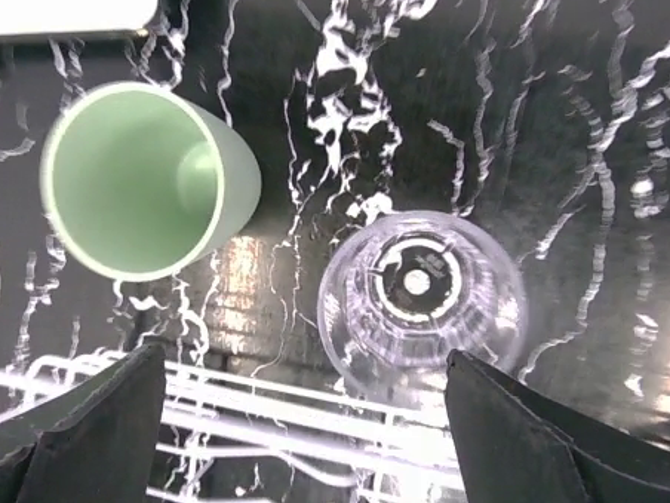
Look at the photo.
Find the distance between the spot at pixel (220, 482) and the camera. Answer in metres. The depth is 0.355 m.
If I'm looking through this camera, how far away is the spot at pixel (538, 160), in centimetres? 30.9 cm, roughly.
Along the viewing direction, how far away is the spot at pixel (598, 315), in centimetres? Its depth is about 31.3 cm.
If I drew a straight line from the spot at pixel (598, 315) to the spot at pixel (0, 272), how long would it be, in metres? roughly 0.357 m
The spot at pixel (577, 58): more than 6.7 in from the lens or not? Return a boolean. true
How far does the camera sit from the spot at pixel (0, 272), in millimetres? The spot at pixel (0, 272) sits about 358 mm away.
